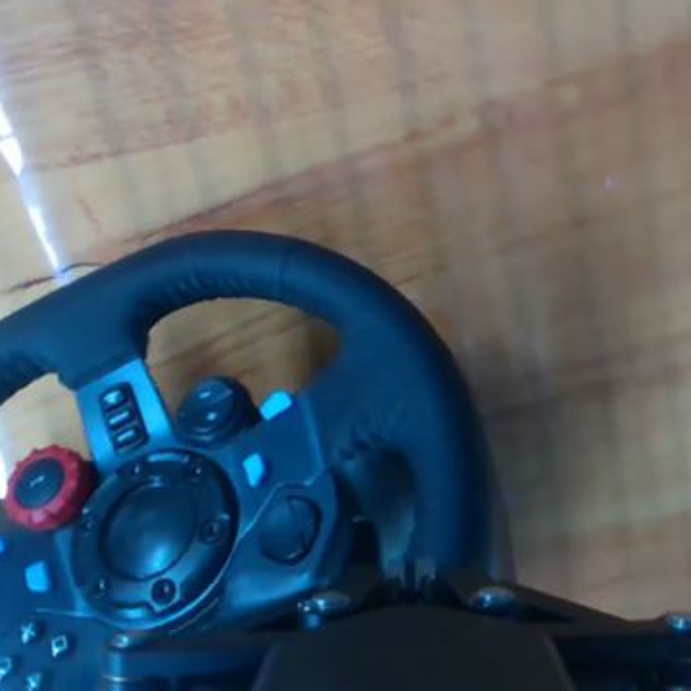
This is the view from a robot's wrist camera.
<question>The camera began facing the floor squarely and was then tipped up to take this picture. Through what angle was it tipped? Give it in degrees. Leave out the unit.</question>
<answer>14</answer>
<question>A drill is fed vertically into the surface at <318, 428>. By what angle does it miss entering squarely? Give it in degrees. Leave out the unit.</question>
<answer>41</answer>
